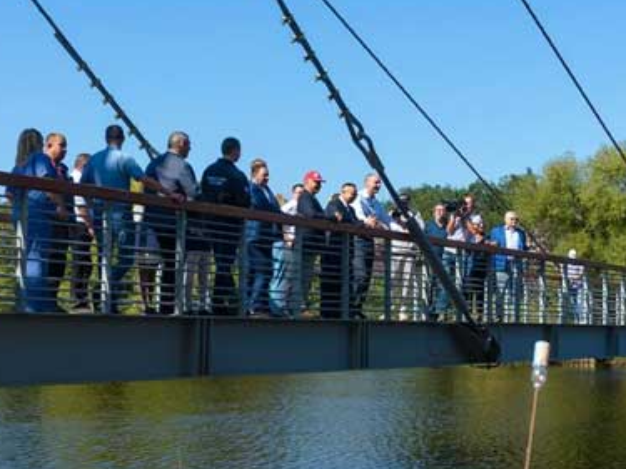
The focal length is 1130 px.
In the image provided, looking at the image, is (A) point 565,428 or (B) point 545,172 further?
(B) point 545,172

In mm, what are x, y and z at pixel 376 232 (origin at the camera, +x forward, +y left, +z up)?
(13129, -738, 18)

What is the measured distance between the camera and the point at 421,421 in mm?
27347

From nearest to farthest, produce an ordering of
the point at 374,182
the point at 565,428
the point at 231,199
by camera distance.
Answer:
the point at 231,199
the point at 374,182
the point at 565,428

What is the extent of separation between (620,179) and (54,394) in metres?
35.0

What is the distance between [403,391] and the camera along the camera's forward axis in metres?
36.1

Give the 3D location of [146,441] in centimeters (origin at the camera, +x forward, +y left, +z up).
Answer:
(2167, 319, -397)

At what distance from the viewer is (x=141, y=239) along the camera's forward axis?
36.1ft

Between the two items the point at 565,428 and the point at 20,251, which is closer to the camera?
the point at 20,251

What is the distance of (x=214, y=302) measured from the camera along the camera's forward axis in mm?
11719

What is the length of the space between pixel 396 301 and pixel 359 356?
48.9 inches

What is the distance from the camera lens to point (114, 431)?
75.5 feet

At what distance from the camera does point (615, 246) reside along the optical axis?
54782 mm

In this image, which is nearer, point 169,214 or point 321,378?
point 169,214

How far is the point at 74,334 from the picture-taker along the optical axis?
1019 cm

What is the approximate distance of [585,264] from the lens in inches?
739

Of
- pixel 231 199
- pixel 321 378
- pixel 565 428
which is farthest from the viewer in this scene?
pixel 321 378

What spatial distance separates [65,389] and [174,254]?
20466 millimetres

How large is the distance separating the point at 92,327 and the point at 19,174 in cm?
159

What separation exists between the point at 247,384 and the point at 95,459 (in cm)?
1754

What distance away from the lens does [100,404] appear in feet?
93.1

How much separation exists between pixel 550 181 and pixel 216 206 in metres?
47.8

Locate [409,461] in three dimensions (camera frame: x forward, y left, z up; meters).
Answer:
(20.36, -1.76, -4.12)
